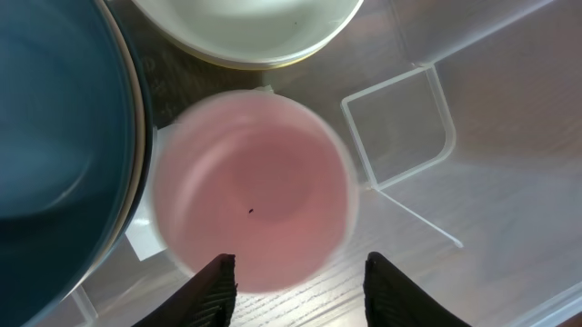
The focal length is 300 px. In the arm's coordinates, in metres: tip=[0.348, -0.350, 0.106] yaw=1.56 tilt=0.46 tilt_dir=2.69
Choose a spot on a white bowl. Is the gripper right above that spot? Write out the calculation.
White bowl: at (247, 34)
Going straight down, the gripper lands at: (258, 205)
Gap right in the picture: about -0.010 m
Gap up in the picture: about 0.105 m
Picture right, in the arm's axes = (cos(yaw), sin(yaw)) = (cos(1.56), sin(1.56)) = (0.011, 1.000)
Picture up, in the arm's axes = (-sin(yaw), cos(yaw)) = (-1.000, 0.011)
Move = gap right * picture right + gap up * picture up = -0.010 * (0.011, 1.000) + 0.105 * (-1.000, 0.011) = (-0.105, -0.009) m
New position = tip + move = (0.348, -0.350) + (-0.105, -0.009) = (0.243, -0.359) m
Distance to move = sqrt((-0.105)^2 + (-0.009)^2) = 0.105 m
Lined up (within 0.02 m)? 0.105 >= 0.02, so no
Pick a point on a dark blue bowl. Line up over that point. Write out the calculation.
Dark blue bowl: at (67, 128)
Going straight down, the gripper lands at: (258, 205)
Gap right in the picture: about -0.101 m
Gap up in the picture: about 0.048 m
Picture right, in the arm's axes = (cos(yaw), sin(yaw)) = (cos(1.56), sin(1.56)) = (0.011, 1.000)
Picture up, in the arm's axes = (-sin(yaw), cos(yaw)) = (-1.000, 0.011)
Move = gap right * picture right + gap up * picture up = -0.101 * (0.011, 1.000) + 0.048 * (-1.000, 0.011) = (-0.049, -0.100) m
New position = tip + move = (0.348, -0.350) + (-0.049, -0.100) = (0.299, -0.450) m
Distance to move = sqrt((-0.049)^2 + (-0.100)^2) = 0.111 m
Lined up already (within 0.02 m)? 0.111 >= 0.02, so no
